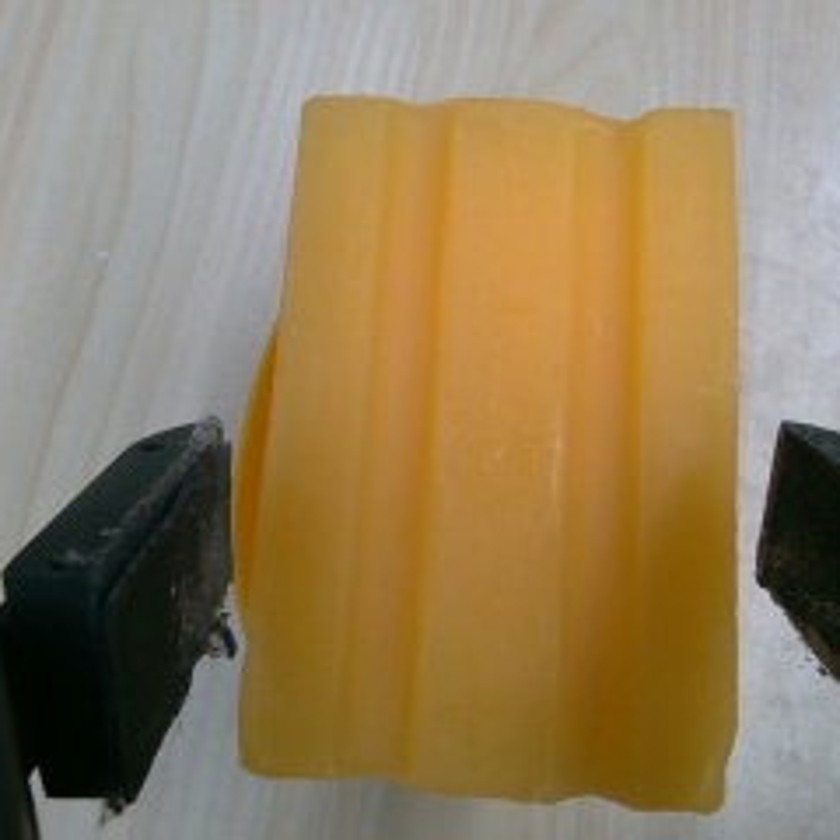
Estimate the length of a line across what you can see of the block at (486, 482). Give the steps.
Real size ≈ 10.7 cm
Edges: (486, 99), (486, 796)
Size in pixels = 796 - 99 = 697 px
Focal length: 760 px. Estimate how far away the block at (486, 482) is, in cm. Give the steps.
Distance from the camera = focal length · real size / size in pixels = 760 · 10.7 / 697 = 11.7 cm
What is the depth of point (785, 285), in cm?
20.4
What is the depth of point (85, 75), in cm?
22.7
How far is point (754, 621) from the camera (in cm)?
18.9
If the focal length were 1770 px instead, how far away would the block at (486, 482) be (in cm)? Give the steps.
Distance from the camera = focal length · real size / size in pixels = 1770 · 10.7 / 697 = 27.2 cm
